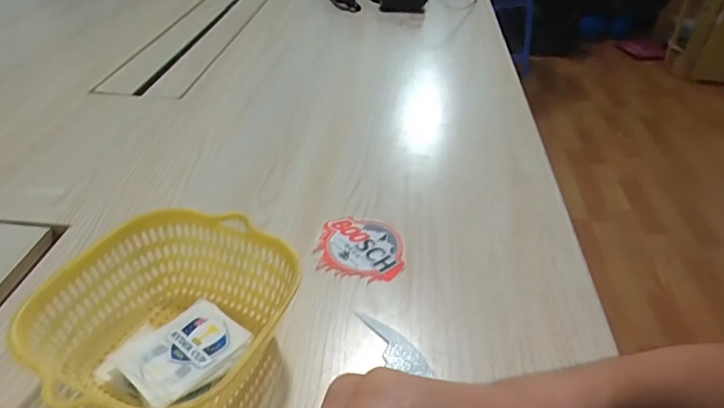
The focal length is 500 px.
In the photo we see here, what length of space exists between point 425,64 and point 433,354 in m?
0.671

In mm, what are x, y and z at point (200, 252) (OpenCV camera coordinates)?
(-142, 43, 441)

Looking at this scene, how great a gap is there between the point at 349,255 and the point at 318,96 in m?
0.338

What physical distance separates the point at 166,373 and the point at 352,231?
0.231m

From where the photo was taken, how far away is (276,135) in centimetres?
68.1

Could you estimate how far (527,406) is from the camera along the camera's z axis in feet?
0.651

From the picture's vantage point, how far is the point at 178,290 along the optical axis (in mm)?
446

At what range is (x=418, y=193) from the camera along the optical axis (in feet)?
1.948

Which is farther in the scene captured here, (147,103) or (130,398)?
(147,103)

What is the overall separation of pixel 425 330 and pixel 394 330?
2.6 cm

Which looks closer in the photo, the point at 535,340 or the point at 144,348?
the point at 144,348

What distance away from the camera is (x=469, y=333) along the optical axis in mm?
420

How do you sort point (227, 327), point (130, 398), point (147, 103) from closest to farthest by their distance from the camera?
point (130, 398) → point (227, 327) → point (147, 103)

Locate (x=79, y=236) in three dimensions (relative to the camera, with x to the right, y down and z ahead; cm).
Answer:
(-29.1, 3.4, 51.5)

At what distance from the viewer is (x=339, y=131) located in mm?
696

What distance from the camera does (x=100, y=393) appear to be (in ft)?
1.190

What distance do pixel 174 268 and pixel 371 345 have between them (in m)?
0.188

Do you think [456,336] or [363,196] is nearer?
[456,336]

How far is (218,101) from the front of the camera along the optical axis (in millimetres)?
709

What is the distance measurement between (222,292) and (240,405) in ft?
0.345

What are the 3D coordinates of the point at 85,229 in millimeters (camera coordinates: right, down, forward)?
(-289, 27, 523)

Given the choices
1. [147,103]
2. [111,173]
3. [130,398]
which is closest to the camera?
[130,398]

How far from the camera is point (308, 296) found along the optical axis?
45.0cm
